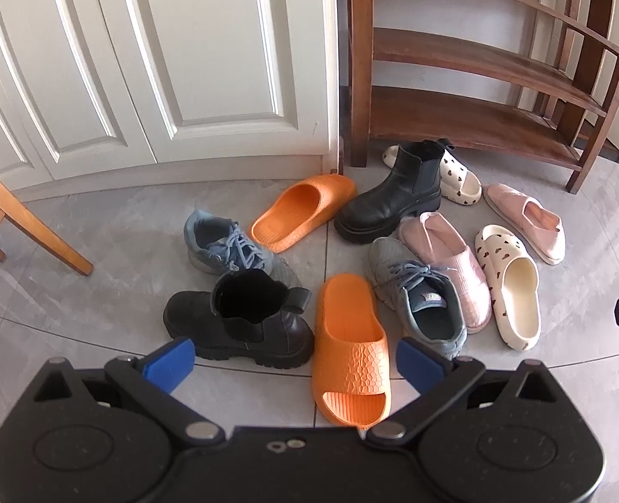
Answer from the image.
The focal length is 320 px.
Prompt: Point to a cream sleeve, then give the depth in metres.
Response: Not in the image

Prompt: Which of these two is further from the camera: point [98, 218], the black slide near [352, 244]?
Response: Not in view

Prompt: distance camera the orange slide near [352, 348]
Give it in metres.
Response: Around 0.388 m

